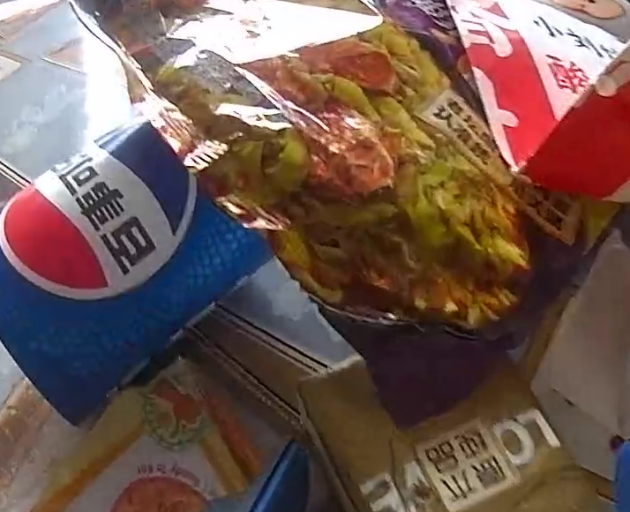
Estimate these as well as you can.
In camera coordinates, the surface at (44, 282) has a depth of 116mm.
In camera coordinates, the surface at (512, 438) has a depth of 114mm.
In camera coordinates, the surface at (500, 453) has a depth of 112mm.
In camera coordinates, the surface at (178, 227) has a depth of 131mm.
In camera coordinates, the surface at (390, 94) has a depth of 143mm.
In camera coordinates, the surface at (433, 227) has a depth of 121mm.
